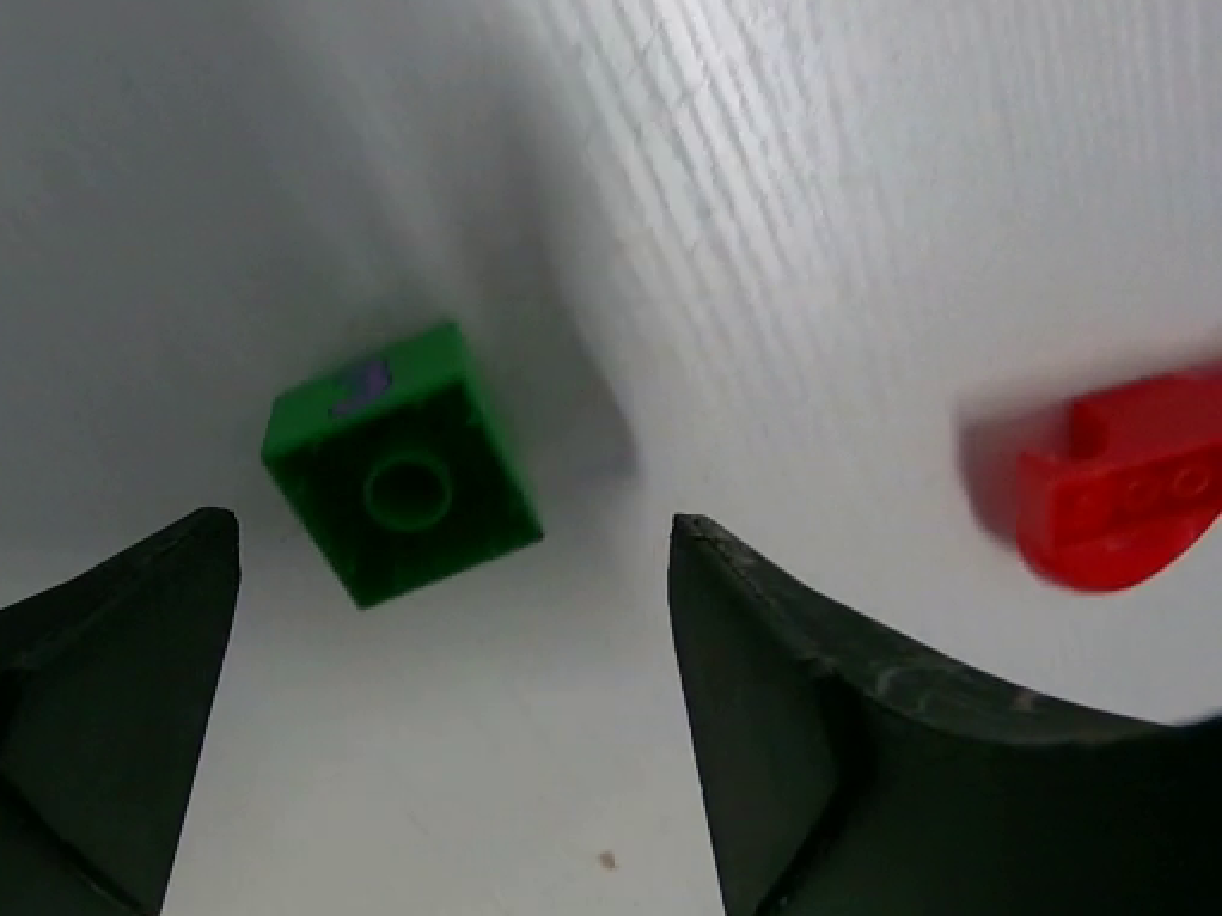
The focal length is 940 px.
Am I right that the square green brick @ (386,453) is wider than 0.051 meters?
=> No
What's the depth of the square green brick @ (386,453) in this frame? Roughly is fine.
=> 0.14 meters
